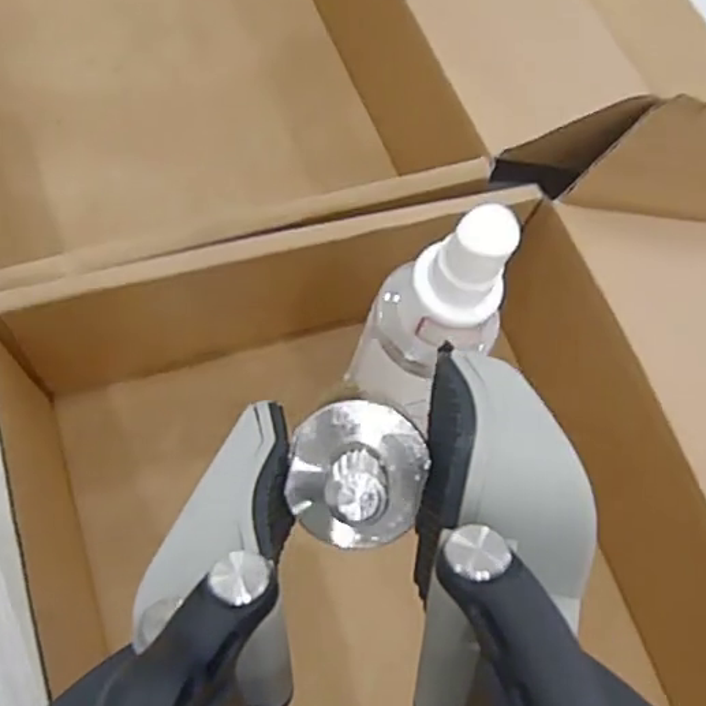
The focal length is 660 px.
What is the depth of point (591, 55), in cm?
39.0
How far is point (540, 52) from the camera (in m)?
0.342
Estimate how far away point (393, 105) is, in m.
0.324
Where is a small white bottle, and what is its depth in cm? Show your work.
Pixel: (437, 299)
Opposite edges: (388, 277), (497, 336)
Apparent size = √((497 − 388)² + (336 − 277)²) = 124 px
True size ≈ 3.7 cm
Distance = focal length × true size / apparent size = 660 × 3.7 / 124 = 19.7 cm
